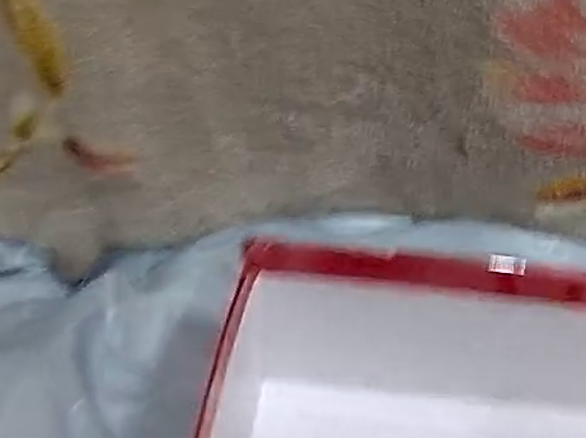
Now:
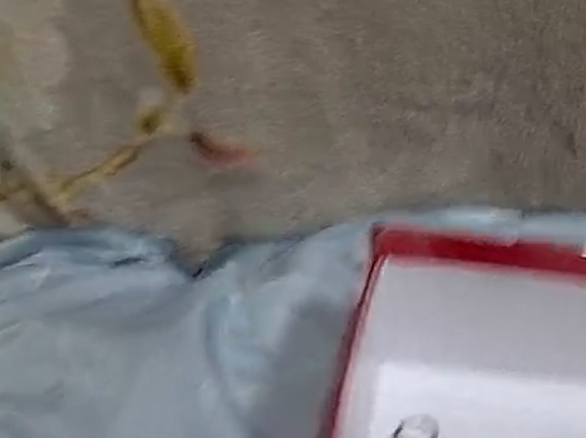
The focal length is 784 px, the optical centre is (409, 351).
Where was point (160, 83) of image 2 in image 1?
[33, 87]
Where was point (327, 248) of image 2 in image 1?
[205, 258]
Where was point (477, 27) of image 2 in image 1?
[360, 24]
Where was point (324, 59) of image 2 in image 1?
[200, 60]
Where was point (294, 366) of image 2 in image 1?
[169, 385]
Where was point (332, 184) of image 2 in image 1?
[212, 191]
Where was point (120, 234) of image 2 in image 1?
out of view
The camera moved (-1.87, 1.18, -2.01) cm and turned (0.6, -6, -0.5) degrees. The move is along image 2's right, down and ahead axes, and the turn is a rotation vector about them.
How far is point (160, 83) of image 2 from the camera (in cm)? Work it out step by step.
Same point in image 1: (33, 87)
Lens distortion: too large to triangulate
Depth ≈ 38.5 cm
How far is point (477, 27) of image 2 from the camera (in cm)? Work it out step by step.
Same point in image 1: (360, 24)
Lens distortion: too large to triangulate
Depth ≈ 35.1 cm
